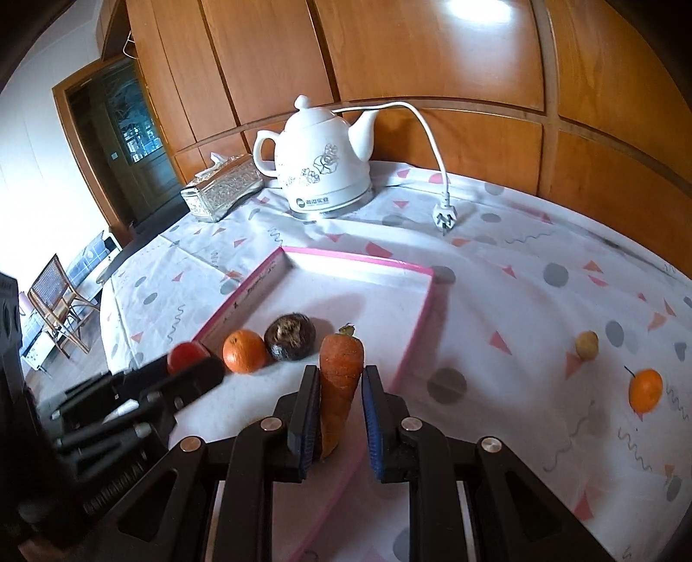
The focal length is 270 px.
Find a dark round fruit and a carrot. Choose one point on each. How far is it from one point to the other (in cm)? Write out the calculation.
Dark round fruit: at (289, 338), depth ≈ 21.6 cm
Carrot: at (342, 354), depth ≈ 11.6 cm
Offset in the image plane ≈ 4.3 cm
Depth offset = 21.6 - 11.6 = 10.0 cm
Total distance = sqrt(offset in the image plane^2 + depth offset^2) = sqrt(4.3^2 + 10.0^2) = 10.9 cm
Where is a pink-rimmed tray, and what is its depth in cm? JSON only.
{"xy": [383, 297], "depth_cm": 25.6}
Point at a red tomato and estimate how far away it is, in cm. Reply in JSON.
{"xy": [186, 354], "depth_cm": 13.7}
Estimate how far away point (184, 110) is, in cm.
71.6
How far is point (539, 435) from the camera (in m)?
0.136
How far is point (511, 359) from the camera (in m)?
0.184
